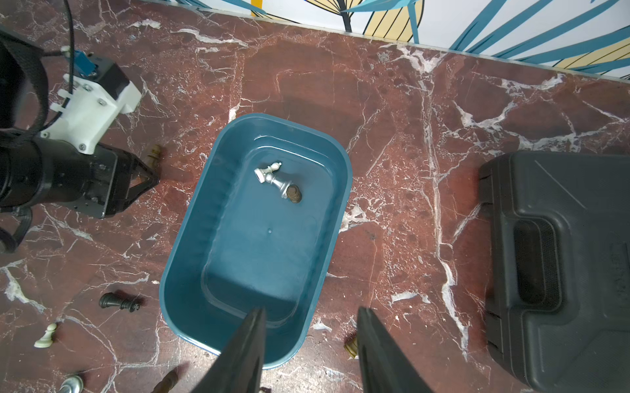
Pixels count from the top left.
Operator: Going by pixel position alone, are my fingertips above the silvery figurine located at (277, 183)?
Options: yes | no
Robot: no
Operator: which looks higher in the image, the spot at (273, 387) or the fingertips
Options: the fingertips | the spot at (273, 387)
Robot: the fingertips
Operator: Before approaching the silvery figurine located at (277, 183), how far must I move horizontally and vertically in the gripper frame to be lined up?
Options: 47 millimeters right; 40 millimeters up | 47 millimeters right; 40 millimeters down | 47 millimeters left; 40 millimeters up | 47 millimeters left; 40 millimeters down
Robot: 47 millimeters left; 40 millimeters down
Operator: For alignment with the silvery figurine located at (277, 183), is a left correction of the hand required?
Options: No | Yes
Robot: Yes
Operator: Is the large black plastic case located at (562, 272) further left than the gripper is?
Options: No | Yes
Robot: No
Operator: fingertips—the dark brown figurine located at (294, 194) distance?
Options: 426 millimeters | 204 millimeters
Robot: 204 millimeters
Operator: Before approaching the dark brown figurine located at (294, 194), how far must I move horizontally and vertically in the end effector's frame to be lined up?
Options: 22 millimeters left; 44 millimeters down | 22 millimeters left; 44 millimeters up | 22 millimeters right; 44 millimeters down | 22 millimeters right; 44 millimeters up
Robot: 22 millimeters left; 44 millimeters down
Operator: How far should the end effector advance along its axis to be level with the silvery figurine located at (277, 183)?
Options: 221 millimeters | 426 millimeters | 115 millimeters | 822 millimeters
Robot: 221 millimeters
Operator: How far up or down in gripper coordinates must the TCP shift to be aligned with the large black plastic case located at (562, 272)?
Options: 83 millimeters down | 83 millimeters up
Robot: 83 millimeters down
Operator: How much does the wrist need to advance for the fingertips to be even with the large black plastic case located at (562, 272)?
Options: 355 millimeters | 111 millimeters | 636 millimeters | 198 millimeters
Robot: 111 millimeters
